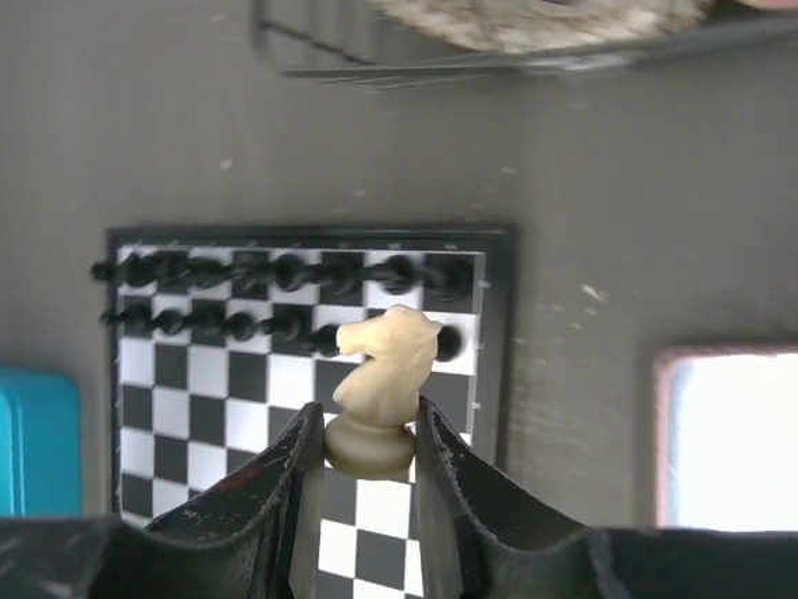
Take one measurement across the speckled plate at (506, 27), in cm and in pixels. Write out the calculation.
True size: about 13.8 cm
Edge pixels: (411, 27), (692, 27)
Size in the image = 692 - 411 = 281 px
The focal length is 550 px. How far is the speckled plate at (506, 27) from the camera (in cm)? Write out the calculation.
Distance = focal length * true size / size in the image = 550 * 13.8 / 281 = 27.0 cm
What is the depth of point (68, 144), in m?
0.47
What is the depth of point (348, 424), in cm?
13.3
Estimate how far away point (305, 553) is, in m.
0.09
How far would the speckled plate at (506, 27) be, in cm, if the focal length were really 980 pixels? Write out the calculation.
Distance = focal length * true size / size in the image = 980 * 13.8 / 281 = 48.1 cm
